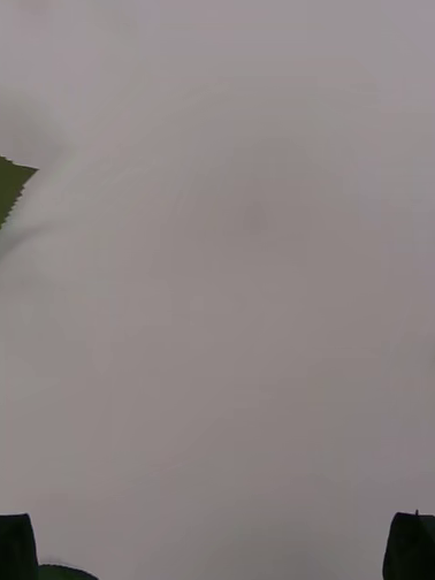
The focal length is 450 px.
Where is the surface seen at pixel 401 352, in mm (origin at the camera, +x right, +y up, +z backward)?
(119, -41, -292)

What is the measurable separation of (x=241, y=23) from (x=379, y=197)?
0.147 metres

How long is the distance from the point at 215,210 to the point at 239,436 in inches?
5.65

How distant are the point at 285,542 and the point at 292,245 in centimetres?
18.7

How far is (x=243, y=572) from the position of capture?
0.891ft

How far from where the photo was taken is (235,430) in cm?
27.8

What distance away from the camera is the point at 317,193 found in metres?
0.296

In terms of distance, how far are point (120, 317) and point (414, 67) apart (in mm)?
258

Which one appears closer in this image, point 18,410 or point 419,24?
point 18,410

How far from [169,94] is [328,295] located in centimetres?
16.4

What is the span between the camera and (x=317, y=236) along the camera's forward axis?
0.963ft

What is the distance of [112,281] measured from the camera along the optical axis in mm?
280

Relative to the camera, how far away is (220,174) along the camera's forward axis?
0.291 m

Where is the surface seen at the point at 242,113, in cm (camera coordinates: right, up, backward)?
(1.6, 11.5, -29.6)

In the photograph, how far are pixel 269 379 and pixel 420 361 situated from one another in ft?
0.328

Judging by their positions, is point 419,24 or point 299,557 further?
point 419,24

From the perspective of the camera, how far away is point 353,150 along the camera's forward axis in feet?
0.986

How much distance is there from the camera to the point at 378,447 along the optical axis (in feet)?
0.936

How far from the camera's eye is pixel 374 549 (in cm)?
28.0

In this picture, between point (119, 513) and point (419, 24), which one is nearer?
point (119, 513)

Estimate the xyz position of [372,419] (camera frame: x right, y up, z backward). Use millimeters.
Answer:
(99, -83, -286)
